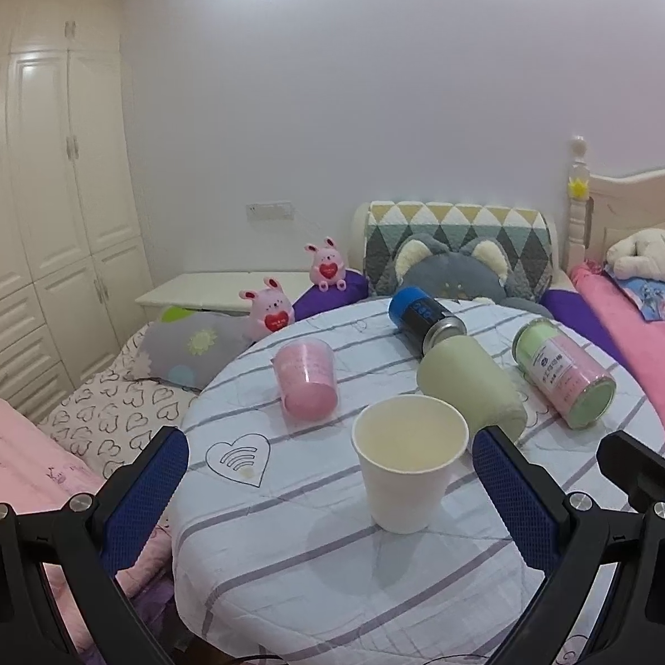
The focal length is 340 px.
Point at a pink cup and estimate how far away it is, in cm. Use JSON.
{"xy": [302, 363], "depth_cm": 33.9}
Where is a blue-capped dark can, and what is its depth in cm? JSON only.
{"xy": [417, 313], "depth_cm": 42.3}
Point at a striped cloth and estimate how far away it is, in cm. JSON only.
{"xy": [284, 562], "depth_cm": 20.0}
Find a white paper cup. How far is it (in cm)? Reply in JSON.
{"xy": [408, 439], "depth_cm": 23.7}
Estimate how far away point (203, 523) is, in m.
0.232
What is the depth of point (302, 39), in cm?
103.2
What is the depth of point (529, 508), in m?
0.068
